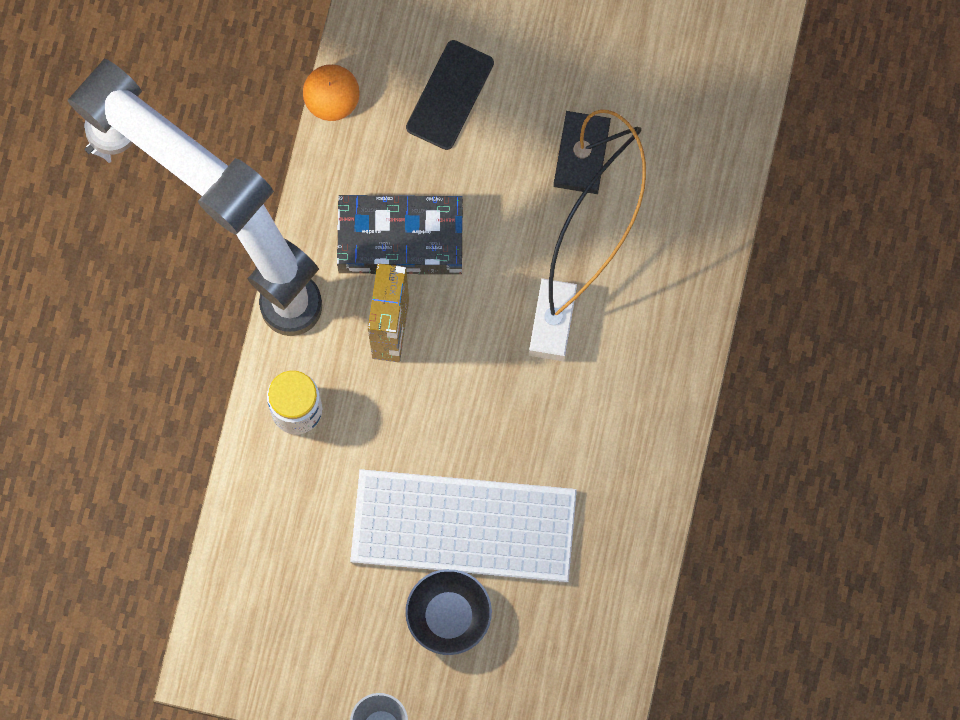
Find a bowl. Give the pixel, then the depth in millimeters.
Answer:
(448, 612), 4435 millimeters

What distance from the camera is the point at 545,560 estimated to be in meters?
4.440

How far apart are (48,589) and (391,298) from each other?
122.3 centimetres

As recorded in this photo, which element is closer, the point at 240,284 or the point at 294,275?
the point at 294,275

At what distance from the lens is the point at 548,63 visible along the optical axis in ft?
15.112

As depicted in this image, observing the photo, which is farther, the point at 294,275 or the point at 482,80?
the point at 482,80

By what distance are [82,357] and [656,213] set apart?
124.9 cm

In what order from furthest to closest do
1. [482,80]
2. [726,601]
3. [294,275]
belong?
[726,601] → [482,80] → [294,275]

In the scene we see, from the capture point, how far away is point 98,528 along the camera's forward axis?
532.8cm

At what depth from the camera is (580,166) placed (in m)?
4.547

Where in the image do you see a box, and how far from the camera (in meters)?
(400,233), 4.495 meters

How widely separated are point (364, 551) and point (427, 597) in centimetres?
10.7

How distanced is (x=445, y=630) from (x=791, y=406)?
113.6 centimetres

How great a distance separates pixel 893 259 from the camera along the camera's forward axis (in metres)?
5.424

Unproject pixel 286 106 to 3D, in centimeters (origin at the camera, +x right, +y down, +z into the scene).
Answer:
(-32.8, -43.0, 548.1)

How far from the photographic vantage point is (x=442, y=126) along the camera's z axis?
4.578m

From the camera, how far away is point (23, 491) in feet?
17.523

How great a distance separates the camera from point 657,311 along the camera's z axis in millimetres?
4529

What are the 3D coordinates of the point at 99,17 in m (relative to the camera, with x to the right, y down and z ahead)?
(-0.649, -0.584, 5.515)
